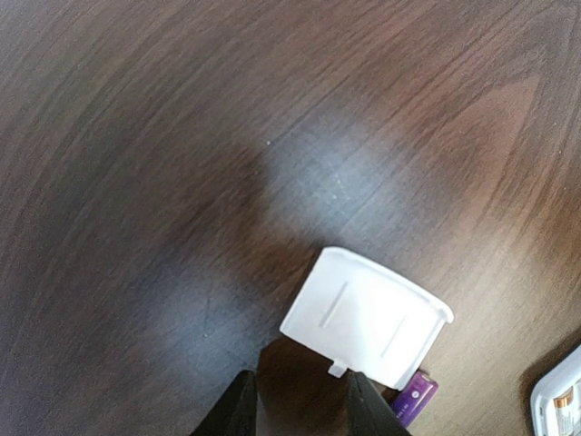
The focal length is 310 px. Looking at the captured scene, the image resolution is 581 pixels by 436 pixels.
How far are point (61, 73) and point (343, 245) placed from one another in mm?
170

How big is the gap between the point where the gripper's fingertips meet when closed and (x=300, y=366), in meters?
0.008

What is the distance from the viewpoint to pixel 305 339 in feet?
0.322

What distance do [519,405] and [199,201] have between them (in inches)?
6.09

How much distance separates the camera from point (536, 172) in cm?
9.5

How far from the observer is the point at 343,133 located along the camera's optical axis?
0.335 ft

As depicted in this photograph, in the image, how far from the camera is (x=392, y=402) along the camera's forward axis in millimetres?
96

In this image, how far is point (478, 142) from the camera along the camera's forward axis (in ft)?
0.320

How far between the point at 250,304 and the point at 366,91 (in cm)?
8.6

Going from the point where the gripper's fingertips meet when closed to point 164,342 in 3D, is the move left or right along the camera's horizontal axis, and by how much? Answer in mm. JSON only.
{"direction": "left", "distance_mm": 52}

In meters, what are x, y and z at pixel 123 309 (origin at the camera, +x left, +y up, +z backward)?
(0.070, -0.033, -0.106)

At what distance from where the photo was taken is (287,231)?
102 millimetres

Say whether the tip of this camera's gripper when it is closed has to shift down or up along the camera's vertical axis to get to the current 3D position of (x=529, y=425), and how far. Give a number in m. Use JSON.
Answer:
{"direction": "down", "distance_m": 0.035}

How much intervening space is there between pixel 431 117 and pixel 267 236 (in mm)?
73

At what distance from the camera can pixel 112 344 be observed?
10.6 cm

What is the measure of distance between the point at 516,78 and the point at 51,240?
0.725 feet

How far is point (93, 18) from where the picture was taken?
11.7cm

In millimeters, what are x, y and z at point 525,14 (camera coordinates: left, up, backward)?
(-113, 105, -97)

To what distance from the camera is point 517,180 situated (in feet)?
0.313

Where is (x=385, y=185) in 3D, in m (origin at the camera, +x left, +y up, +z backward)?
(-0.029, 0.014, -0.100)

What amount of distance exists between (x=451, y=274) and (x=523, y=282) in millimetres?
33

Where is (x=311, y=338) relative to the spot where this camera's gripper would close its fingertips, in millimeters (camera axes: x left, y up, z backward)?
(-3, 16, -5)
